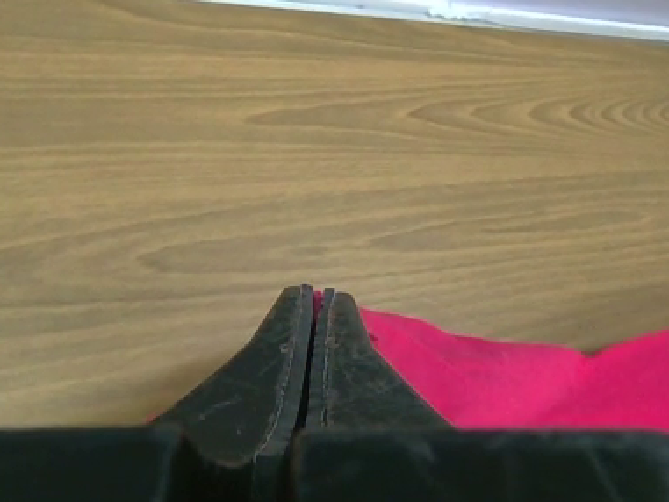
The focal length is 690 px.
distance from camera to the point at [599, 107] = 46.1 cm
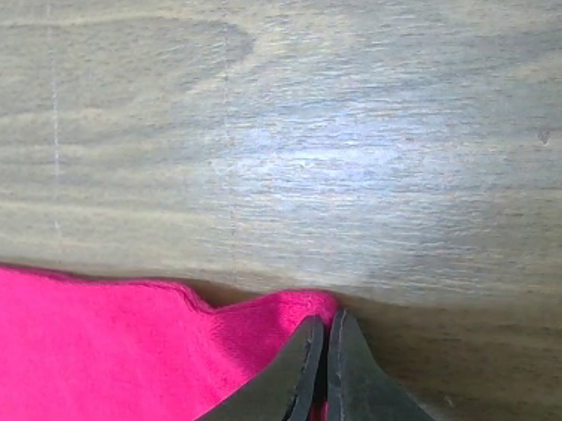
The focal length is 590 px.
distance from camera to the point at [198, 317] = 17.0 cm
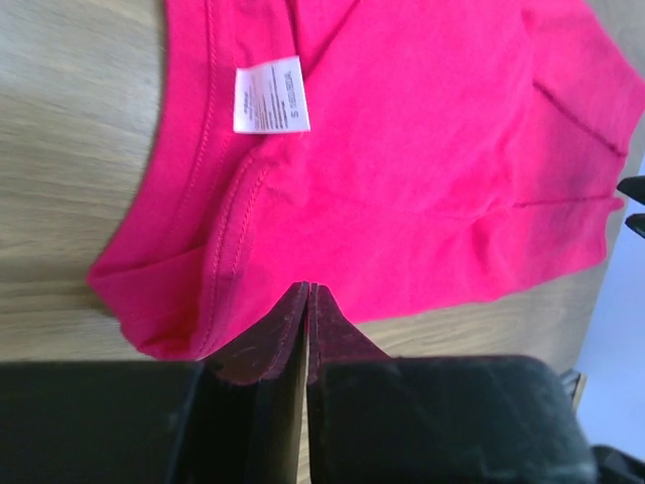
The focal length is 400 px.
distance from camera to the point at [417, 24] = 21.0 cm
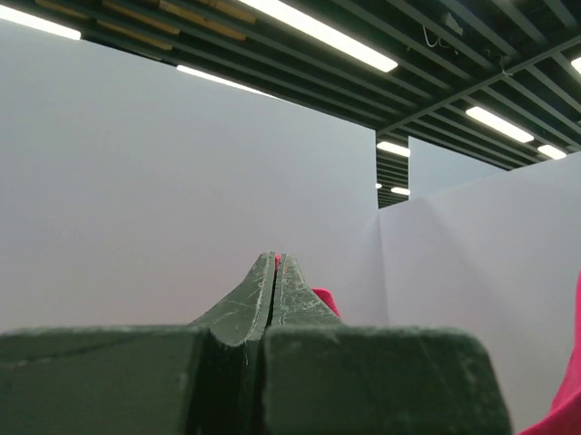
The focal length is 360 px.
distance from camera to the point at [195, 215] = 82.1 cm
